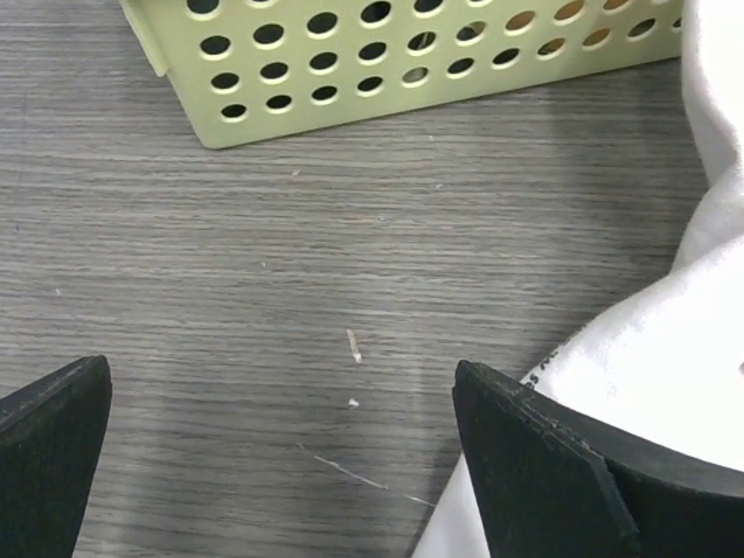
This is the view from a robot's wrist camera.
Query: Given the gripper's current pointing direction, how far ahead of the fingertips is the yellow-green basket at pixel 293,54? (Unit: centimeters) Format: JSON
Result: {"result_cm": 7.9}
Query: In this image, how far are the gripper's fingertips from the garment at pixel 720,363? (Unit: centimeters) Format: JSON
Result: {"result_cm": 11.6}
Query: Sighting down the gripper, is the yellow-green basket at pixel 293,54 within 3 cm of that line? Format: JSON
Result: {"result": false}
